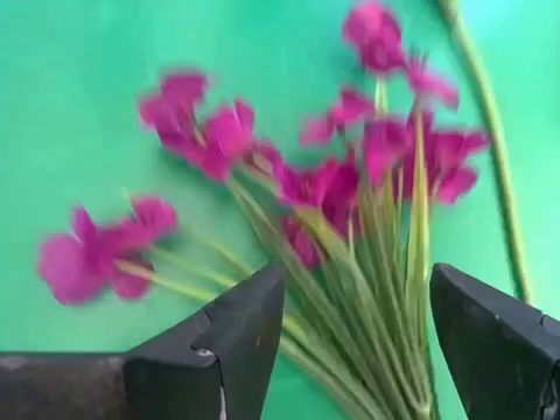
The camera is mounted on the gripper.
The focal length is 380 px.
- is the point at 309,343 closer than 10 inches to the camera
- yes
- From this vantage point, how far off is the point at 18,219?
- about 6.1 inches
- Calculate the distance from the point at 29,181 to the point at 331,182.
- about 4.9 inches
- distance camera the point at 224,189
- about 6.9 inches
- Say the depth of the point at 435,231.
- about 7.5 inches
- Depth reading at the point at 331,182?
- about 6.5 inches
- Is the point at 29,181 nearer than 20 inches to the camera or not?
- yes
- For this image, determine the depth of the point at 483,105.
- about 8.6 inches
